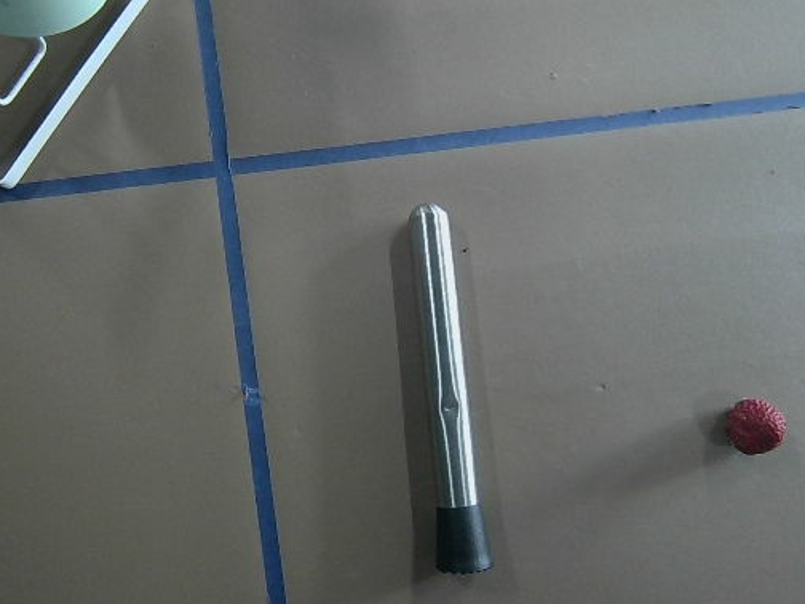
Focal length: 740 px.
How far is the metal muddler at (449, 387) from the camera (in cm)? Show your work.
Physical size ≈ 20.5 cm
Edges: (435, 205), (464, 572)
Apparent size = √((464 − 435)² + (572 − 205)²) = 368 px
Depth = focal length × physical size ÷ apparent size = 740 × 20.5 ÷ 368 = 41.2 cm
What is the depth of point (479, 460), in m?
0.43
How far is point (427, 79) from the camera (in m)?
0.45
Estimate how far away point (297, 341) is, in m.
0.43
